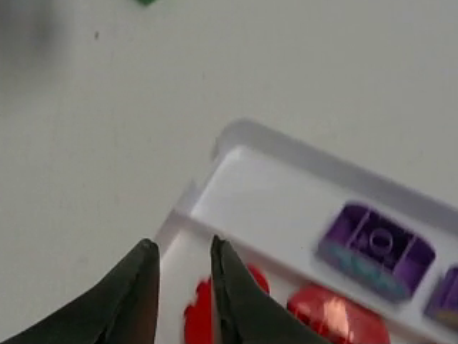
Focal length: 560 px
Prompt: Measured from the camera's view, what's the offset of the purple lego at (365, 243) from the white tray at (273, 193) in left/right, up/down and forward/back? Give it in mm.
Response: Right: 50 mm / down: 30 mm / back: 55 mm.

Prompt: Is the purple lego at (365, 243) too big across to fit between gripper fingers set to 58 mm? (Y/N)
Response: N.

